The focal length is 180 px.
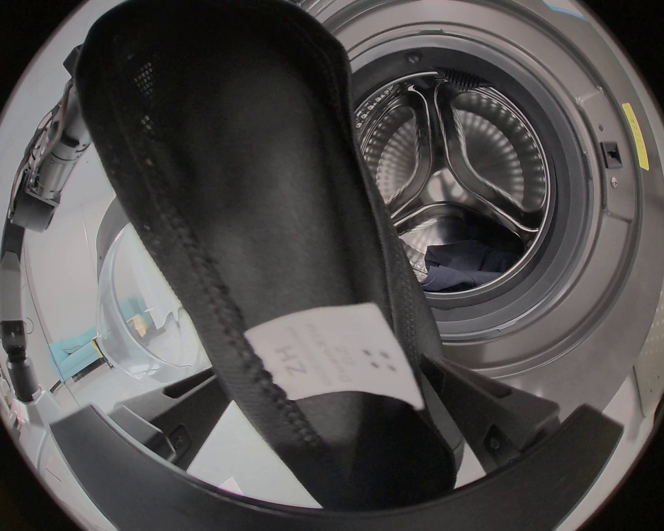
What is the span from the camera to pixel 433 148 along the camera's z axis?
0.317 metres

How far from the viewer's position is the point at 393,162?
15.99 inches

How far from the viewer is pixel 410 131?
0.349 m

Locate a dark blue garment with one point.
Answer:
(470, 266)

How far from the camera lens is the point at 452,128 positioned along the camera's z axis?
279 millimetres

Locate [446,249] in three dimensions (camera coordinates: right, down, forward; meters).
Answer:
(0.240, -0.032, 0.335)

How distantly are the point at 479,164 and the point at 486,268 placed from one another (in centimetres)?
22.2

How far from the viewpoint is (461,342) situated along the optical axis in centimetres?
16.4

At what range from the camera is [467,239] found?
35.3 centimetres

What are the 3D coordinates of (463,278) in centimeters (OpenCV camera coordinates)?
(18.6, 1.9, 21.9)

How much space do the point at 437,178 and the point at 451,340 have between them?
0.341 m

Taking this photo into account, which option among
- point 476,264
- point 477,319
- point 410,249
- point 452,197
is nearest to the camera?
point 477,319

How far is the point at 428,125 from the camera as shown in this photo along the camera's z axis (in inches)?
12.18

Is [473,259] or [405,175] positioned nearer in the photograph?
[473,259]

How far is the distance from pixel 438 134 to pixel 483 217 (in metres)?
0.205

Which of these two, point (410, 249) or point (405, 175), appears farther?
point (410, 249)

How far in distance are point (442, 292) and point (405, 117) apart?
0.412 m

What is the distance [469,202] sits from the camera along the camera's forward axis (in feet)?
1.047
